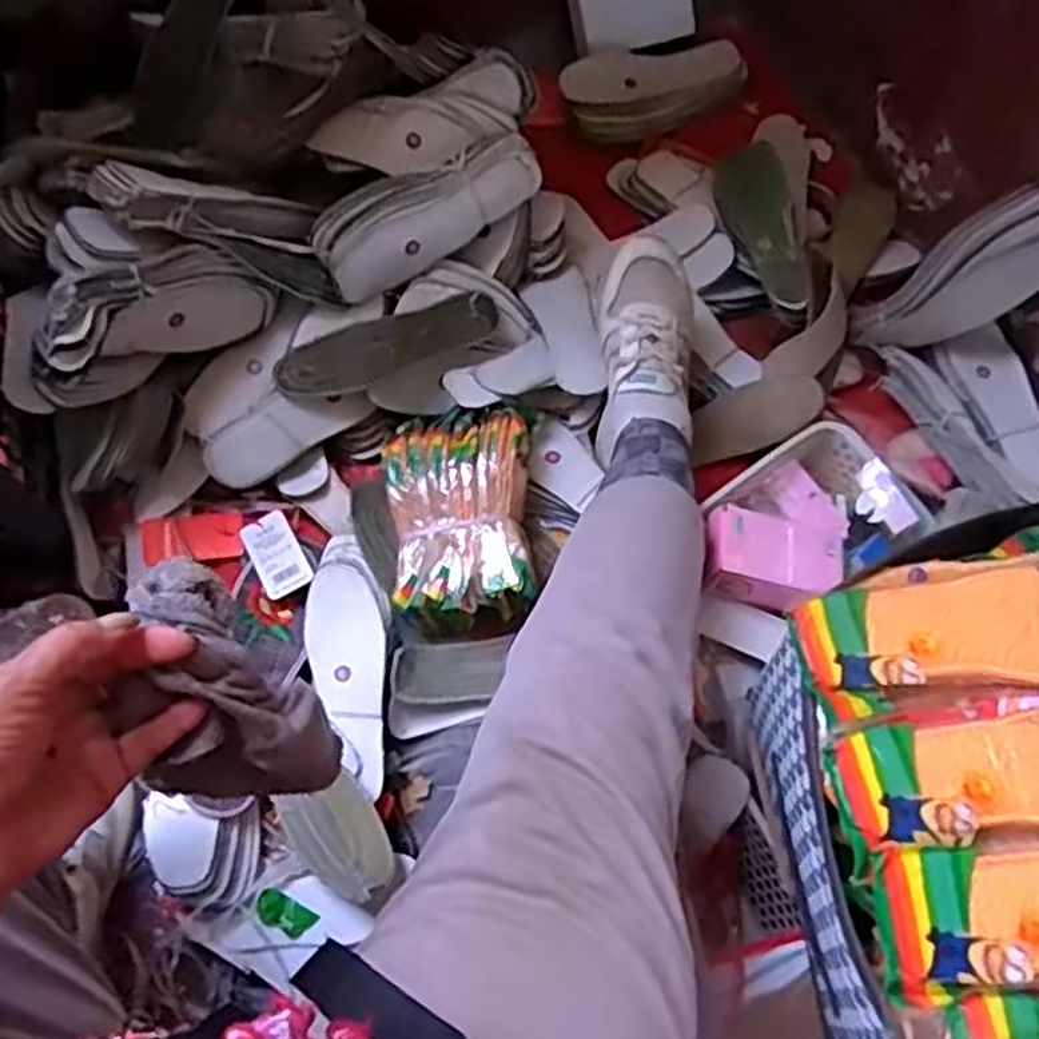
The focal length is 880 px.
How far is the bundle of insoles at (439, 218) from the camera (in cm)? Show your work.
Edge pixels: (322, 263), (535, 155)
True size ≈ 24.3 cm
Size in the image = √((535 − 322)² + (263 − 155)²) = 239 px
Depth = focal length × true size ÷ size in the image = 880 × 24.3 ÷ 239 = 89.5 cm
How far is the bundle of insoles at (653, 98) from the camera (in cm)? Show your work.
Edge pixels: (562, 97), (747, 79)
True size ≈ 23.2 cm
Size in the image = √((747 − 562)² + (97 − 79)²) = 186 px
Depth = focal length × true size ÷ size in the image = 880 × 23.2 ÷ 186 = 109.8 cm
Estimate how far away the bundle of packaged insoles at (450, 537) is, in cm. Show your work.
Edge pixels: (456, 412), (473, 637)
True size ≈ 21.0 cm
Size in the image = √((473 − 456)² + (637 − 412)²) = 226 px
Depth = focal length × true size ÷ size in the image = 880 × 21.0 ÷ 226 = 81.8 cm
